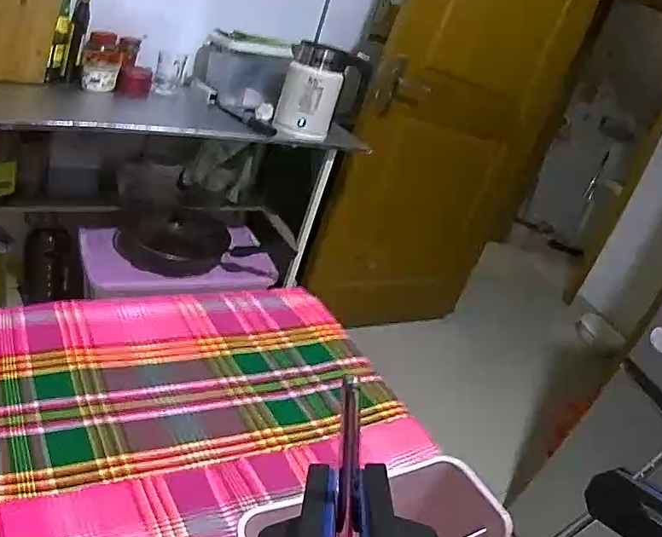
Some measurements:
<question>Looking at this photo, what's the depth of the point at (x=182, y=25) (feet)?</question>
<answer>4.5</answer>
<question>What depth does the camera see the point at (x=570, y=422) at (feet)?</question>
<answer>6.1</answer>
<question>If I'm looking through this camera, how far away is the point at (x=238, y=17) (feet)?</question>
<answer>4.8</answer>
<question>Please tell me the depth of the point at (x=13, y=264) as seen from the camera. (in feet)</question>
<answer>4.6</answer>
<question>Let me check the distance from the point at (x=238, y=17) to the point at (x=570, y=422). (in feet)</question>
<answer>6.2</answer>
